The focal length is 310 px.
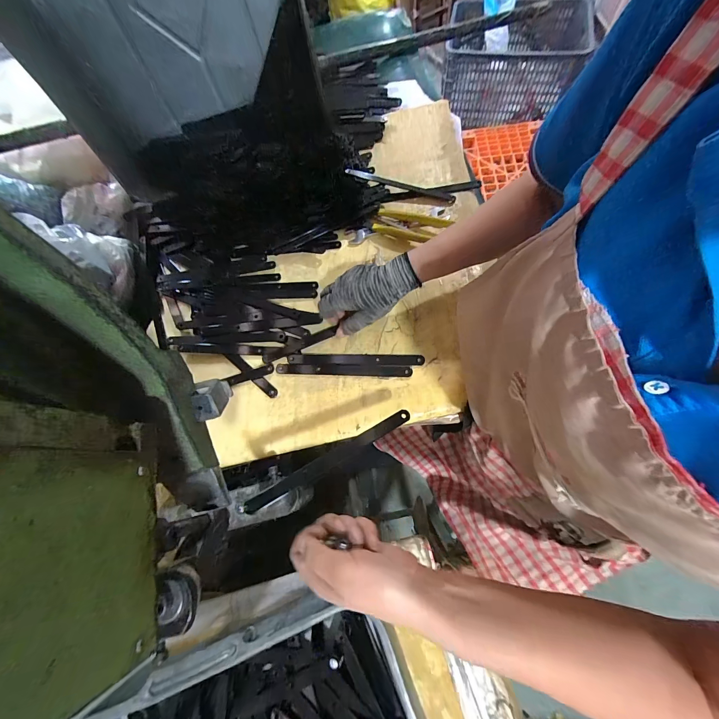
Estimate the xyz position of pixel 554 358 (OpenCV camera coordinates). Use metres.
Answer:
(0.123, -0.001, 0.198)

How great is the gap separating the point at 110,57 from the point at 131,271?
0.343 m

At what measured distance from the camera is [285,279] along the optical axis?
545 millimetres

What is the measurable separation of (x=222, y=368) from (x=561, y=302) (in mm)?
456

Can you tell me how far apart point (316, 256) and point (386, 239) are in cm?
12.5

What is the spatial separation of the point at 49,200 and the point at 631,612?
3.284 feet

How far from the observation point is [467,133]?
161.7 centimetres

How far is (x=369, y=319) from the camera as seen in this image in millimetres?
443

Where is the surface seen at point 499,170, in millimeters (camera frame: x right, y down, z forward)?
(682, -923, 1532)

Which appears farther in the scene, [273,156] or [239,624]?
[273,156]

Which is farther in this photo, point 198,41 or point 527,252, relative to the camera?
point 198,41

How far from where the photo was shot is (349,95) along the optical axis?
0.654 m

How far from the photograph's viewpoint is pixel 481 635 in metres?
0.237

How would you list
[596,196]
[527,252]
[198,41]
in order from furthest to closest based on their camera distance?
1. [198,41]
2. [527,252]
3. [596,196]

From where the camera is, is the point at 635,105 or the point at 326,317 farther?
the point at 326,317

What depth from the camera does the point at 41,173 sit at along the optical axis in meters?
0.601

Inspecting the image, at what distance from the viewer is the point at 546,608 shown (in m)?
0.257

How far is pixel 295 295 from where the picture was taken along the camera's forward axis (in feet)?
1.744

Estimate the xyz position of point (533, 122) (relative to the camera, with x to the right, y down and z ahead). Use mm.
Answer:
(874, -1191, 1578)

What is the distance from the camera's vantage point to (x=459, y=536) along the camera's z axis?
1.714ft

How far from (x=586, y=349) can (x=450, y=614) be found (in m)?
0.223

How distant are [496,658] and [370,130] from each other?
78.4 cm

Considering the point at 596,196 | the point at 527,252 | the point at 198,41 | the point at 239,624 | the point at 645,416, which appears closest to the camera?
the point at 645,416
